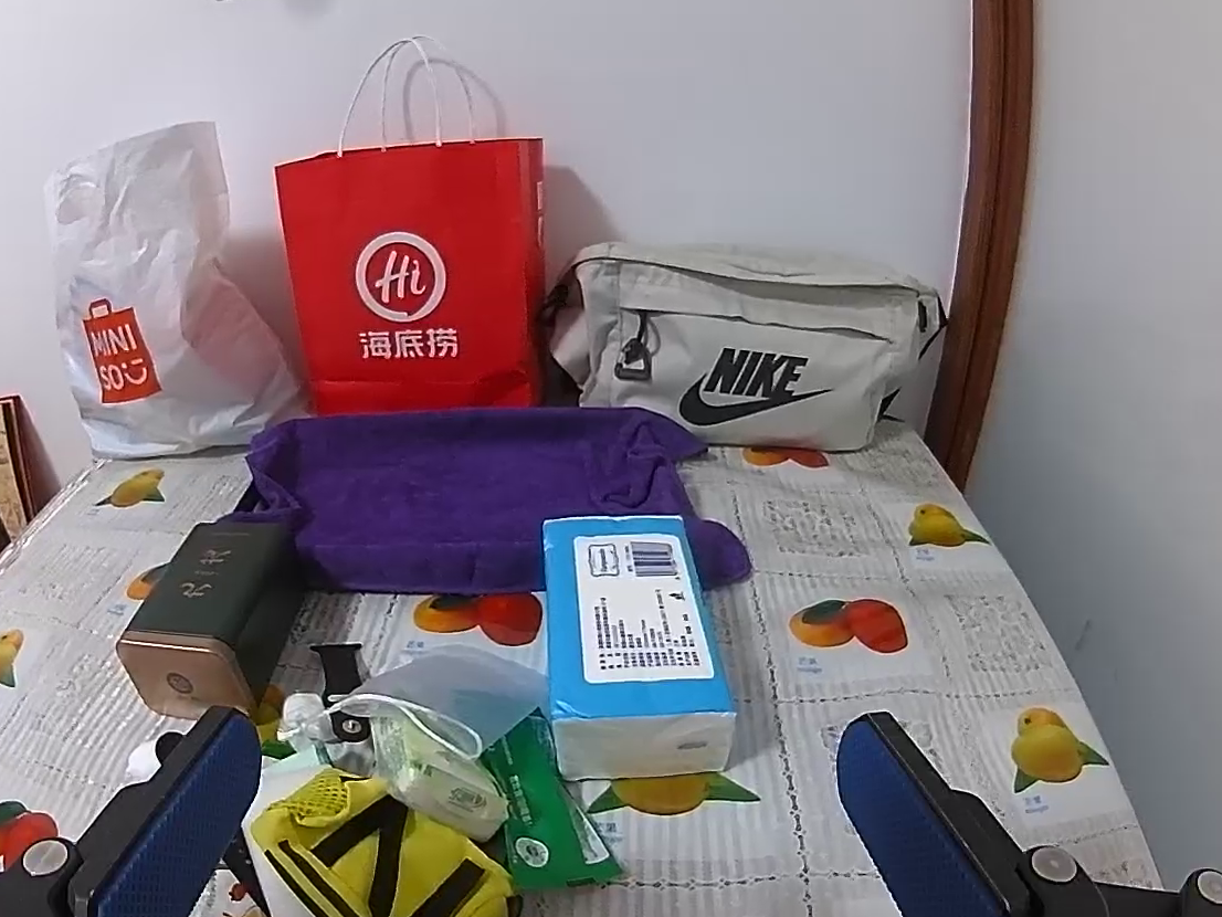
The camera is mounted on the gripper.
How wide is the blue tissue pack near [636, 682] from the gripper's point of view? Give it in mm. 87
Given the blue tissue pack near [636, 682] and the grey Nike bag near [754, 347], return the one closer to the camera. blue tissue pack
